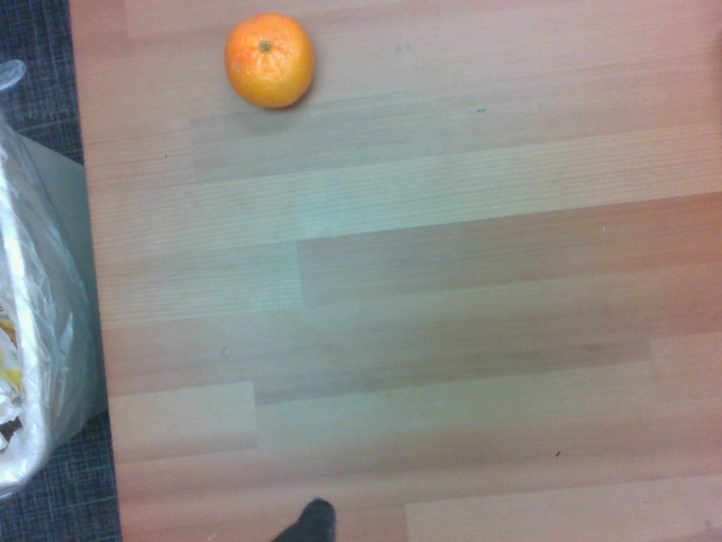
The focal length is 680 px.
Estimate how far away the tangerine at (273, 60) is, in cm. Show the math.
Real size ≈ 5.3 cm
Edge pixels: (225, 60), (313, 60)
Size in the image = 313 - 225 = 88 px
Depth = focal length · real size / size in the image = 680 · 5.3 / 88 = 41.0 cm
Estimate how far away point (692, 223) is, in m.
0.430
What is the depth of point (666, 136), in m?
0.433
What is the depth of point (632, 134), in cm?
43.4
